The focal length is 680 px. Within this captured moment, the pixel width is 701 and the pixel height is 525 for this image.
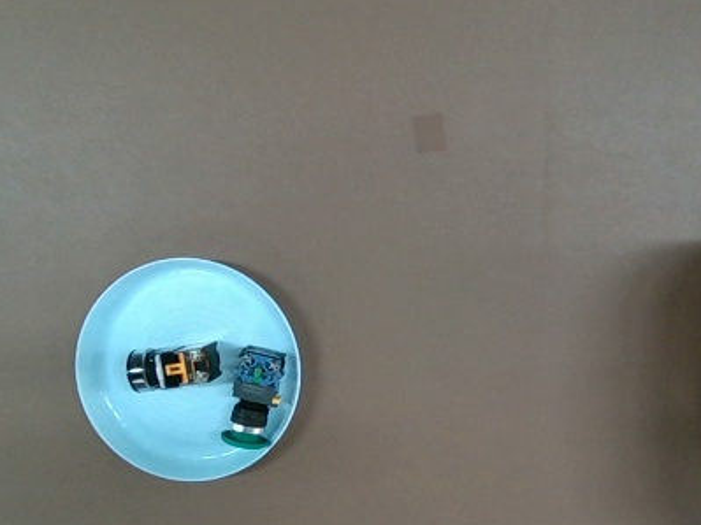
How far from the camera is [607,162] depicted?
53.6 centimetres

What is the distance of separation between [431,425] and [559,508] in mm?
129

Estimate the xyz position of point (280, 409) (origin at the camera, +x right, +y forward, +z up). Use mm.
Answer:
(-57, 556, -121)

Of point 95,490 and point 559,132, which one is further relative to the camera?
point 95,490

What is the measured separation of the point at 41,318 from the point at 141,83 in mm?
213

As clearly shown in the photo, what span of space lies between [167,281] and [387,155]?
0.681 ft

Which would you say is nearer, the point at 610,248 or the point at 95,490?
the point at 610,248

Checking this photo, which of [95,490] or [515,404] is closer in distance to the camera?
[515,404]

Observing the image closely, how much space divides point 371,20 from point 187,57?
0.151m

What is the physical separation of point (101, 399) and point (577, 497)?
0.405m

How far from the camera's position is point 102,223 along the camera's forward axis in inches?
22.80

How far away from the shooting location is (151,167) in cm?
57.3

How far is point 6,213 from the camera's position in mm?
587

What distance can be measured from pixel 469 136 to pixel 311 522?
13.70 inches

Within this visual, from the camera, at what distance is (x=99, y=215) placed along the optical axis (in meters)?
0.579

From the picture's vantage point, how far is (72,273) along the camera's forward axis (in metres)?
0.584

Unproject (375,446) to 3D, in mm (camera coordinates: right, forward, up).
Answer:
(21, 564, -155)

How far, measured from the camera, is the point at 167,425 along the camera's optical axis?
0.577 m

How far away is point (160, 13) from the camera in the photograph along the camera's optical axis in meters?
0.567

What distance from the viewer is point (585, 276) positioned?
0.541 m

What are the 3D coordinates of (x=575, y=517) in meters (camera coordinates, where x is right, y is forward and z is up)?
(0.189, 0.548, -0.214)
